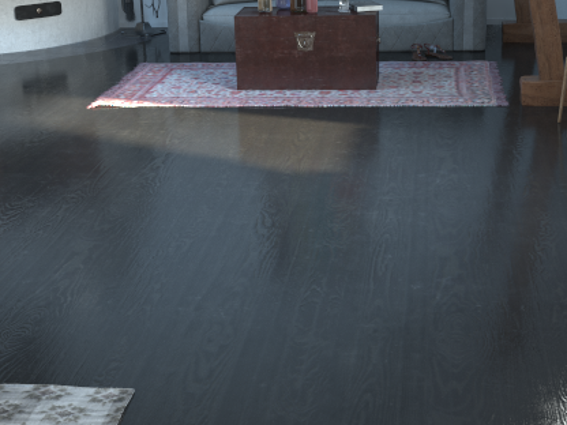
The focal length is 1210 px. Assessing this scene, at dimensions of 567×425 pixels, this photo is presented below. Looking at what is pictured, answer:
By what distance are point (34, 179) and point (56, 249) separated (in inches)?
44.5

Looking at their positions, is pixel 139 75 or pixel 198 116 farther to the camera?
pixel 139 75

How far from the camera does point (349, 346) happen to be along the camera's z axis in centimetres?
400

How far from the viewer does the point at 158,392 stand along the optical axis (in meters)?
3.72

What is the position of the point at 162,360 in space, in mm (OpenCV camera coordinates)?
(-392, 481, 3949)

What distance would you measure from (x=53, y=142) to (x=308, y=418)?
3.66 meters

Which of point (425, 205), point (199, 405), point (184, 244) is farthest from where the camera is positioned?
point (425, 205)

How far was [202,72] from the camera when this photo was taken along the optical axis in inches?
337

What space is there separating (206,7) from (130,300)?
17.7ft

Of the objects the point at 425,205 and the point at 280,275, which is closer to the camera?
the point at 280,275

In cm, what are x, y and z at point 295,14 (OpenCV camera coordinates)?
(8, -129, 784)

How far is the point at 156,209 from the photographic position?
552 cm

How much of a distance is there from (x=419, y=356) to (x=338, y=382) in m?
0.32

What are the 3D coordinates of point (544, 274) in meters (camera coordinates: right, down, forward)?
(0.99, 0.24, 4.58)

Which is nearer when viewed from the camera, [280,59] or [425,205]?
[425,205]

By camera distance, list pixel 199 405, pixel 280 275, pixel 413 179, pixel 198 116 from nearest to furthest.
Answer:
1. pixel 199 405
2. pixel 280 275
3. pixel 413 179
4. pixel 198 116

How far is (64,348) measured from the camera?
4.07 metres

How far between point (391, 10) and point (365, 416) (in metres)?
6.01

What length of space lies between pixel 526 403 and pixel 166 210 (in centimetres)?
237

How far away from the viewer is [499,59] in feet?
28.7

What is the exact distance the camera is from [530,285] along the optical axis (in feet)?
14.7

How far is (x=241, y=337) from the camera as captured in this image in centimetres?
411

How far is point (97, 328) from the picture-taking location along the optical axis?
4217mm
